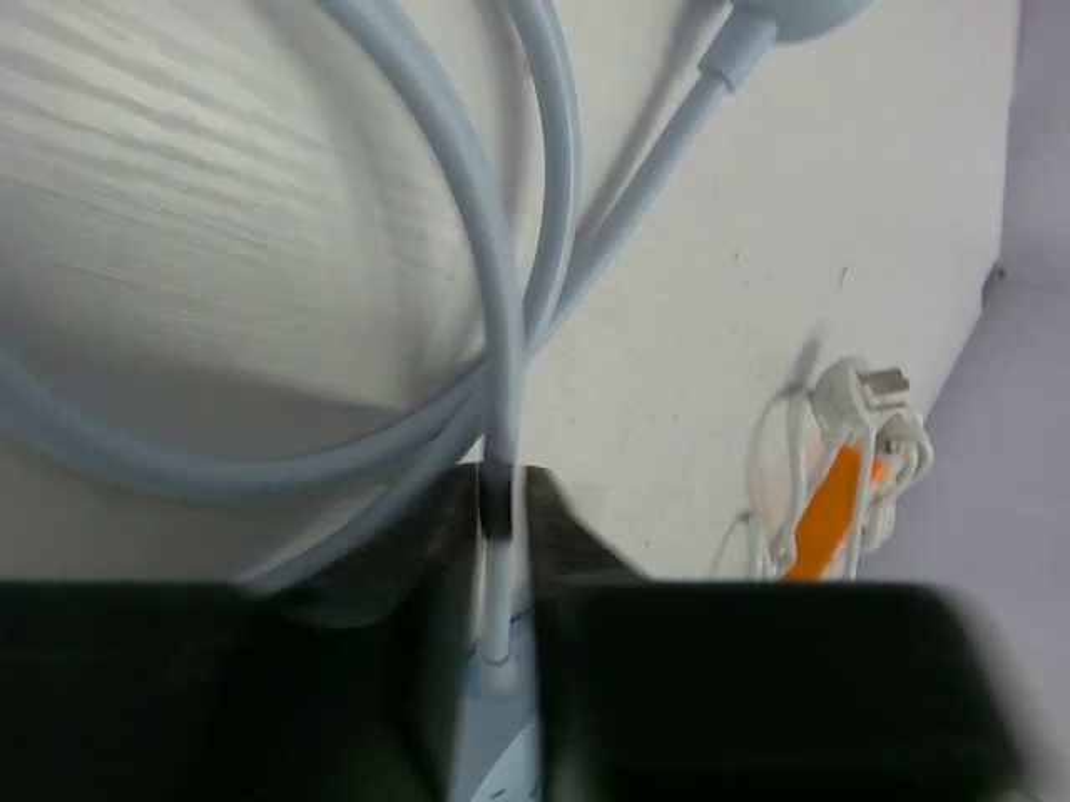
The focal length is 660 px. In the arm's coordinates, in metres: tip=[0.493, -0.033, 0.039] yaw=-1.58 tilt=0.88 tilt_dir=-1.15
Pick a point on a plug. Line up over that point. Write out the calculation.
Plug: at (497, 742)
Going straight down, the gripper lands at: (457, 456)
Gap right in the picture ≈ -0.025 m (measured in the arm's xy plane; from this camera angle, the point appears right of the landing spot)
Gap up in the picture ≈ -0.047 m
Picture right, in the arm's axes = (cos(yaw), sin(yaw)) = (cos(-1.58), sin(-1.58)) = (-0.009, -1.000)
Picture up, in the arm's axes = (-sin(yaw), cos(yaw)) = (1.000, -0.009)
Move = gap right · picture right + gap up · picture up = -0.025 · (-0.009, -1.000) + (-0.047) · (1.000, -0.009) = (-0.047, 0.025) m
New position = tip + move = (0.493, -0.033) + (-0.047, 0.025) = (0.446, -0.008) m
Distance to move = √((-0.047)² + 0.025²) = 0.053 m
Lined up before the move (within 0.02 m)? 0.053 ≥ 0.02, so no
